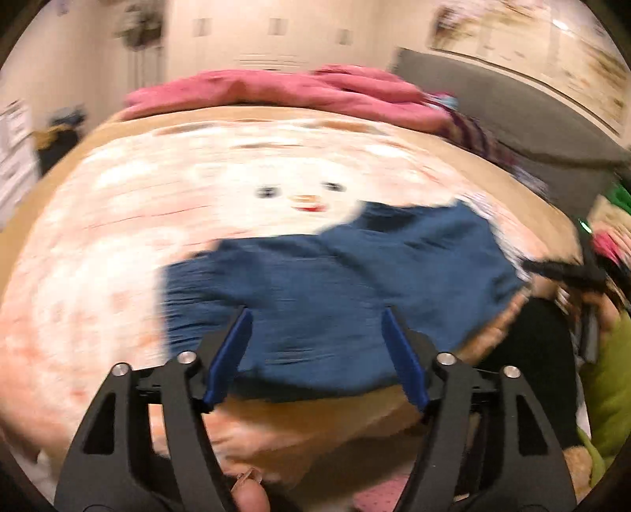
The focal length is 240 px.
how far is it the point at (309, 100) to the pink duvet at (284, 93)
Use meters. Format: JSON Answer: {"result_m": 0.118}
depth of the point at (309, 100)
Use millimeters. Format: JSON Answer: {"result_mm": 931}
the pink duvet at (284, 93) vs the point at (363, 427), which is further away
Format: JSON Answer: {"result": "pink duvet at (284, 93)"}
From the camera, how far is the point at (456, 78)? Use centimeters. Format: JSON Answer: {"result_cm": 123.9}
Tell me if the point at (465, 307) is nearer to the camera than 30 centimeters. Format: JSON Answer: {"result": true}
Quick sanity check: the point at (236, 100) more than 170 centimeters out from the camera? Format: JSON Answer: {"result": false}
